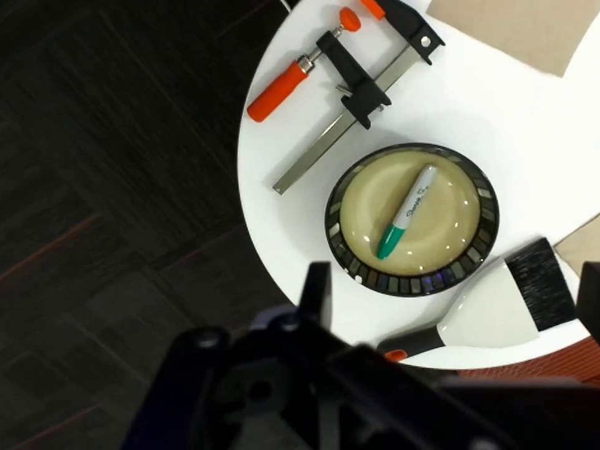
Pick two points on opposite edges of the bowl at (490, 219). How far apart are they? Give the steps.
True size ≈ 19.9 cm
Opposite edges: (325, 230), (498, 209)
Size in the image = √((498 - 325)² + (230 - 209)²) = 174 px
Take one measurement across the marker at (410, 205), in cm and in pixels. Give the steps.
True size ≈ 12.8 cm
Opposite edges: (379, 259), (433, 166)
Size in the image = √((433 - 379)² + (259 - 166)²) = 108 px
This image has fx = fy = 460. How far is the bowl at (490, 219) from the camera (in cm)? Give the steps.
Distance = focal length · true size / size in the image = 460 · 19.9 / 174 = 52.6 cm
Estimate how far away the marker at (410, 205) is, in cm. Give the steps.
Distance = focal length · true size / size in the image = 460 · 12.8 / 108 = 54.5 cm
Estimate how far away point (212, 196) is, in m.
1.334
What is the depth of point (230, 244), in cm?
140.9
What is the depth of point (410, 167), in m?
0.536
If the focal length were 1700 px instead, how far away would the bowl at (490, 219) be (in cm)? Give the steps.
Distance = focal length · true size / size in the image = 1700 · 19.9 / 174 = 194.4 cm
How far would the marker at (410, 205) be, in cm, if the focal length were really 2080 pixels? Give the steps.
Distance = focal length · true size / size in the image = 2080 · 12.8 / 108 = 246.5 cm
